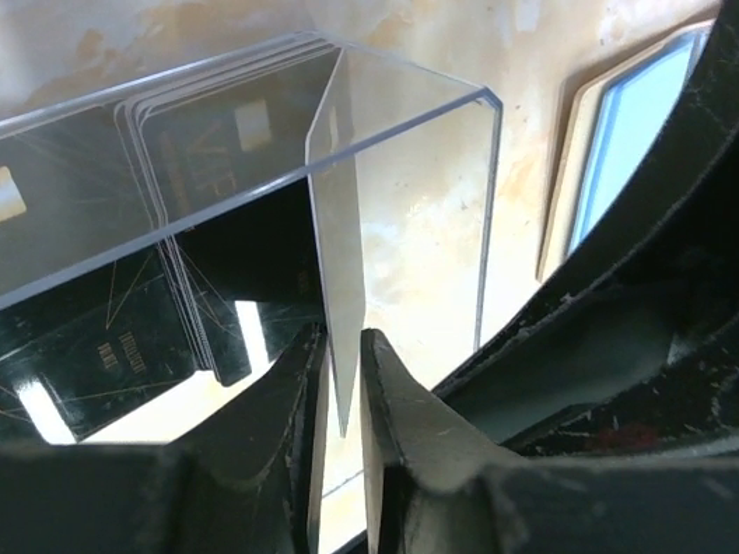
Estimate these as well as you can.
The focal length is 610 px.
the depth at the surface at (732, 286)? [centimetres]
12.4cm
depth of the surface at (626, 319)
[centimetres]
12.7cm
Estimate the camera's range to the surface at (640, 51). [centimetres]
26.0cm
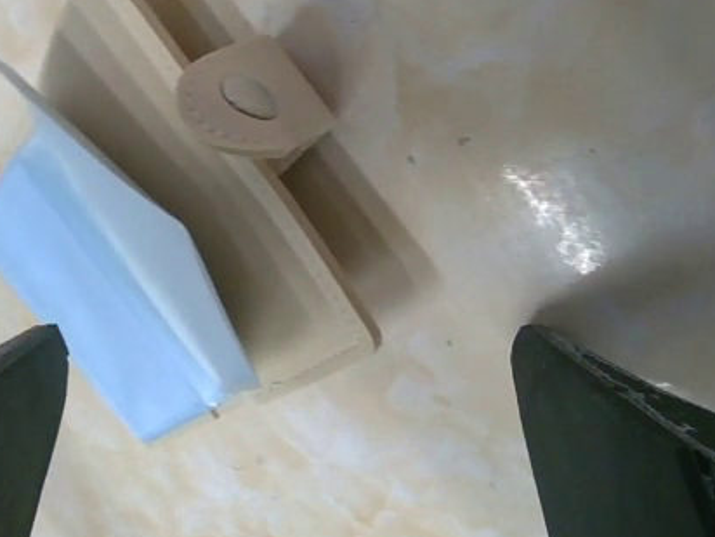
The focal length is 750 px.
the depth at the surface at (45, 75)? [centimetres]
18.5cm
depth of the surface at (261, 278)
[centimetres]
16.4cm
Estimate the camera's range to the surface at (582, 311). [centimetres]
14.4cm
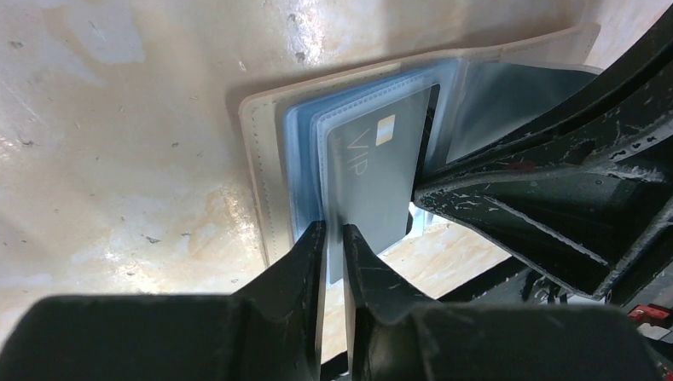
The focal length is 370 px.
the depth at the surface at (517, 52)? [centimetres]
14.9cm
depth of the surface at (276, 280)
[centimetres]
8.8cm
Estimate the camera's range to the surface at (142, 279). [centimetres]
14.2cm
